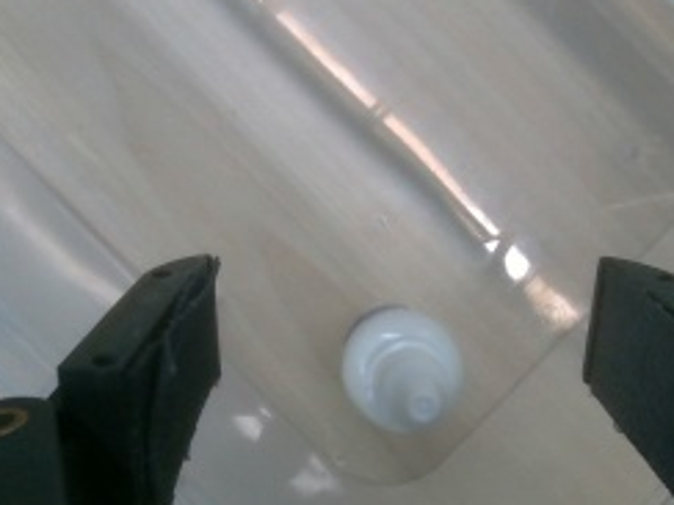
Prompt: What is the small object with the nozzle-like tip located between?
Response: The two gripper jaws

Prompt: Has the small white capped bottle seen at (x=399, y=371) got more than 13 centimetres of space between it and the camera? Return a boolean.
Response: true

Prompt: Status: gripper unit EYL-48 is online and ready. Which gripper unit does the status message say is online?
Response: EYL-48

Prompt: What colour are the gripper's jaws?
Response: The gripper's jaws are black.

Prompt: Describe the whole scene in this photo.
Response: A small, pale bottle-like object with a narrow tip is seen from above, between two dark gripper jaws. Around it is clear, shiny plastic with bright reflections, over a pale surface with a faint wood-like grain.

